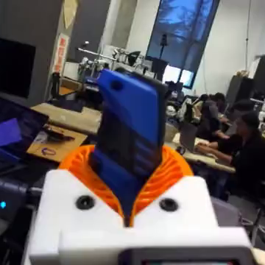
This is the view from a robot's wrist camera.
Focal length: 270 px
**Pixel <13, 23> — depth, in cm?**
262.3 centimetres.

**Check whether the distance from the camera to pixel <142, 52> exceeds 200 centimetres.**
Yes.

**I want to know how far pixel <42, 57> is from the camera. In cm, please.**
271.2 centimetres.

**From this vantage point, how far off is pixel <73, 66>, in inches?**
163.8 inches.

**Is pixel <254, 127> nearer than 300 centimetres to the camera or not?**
Yes.

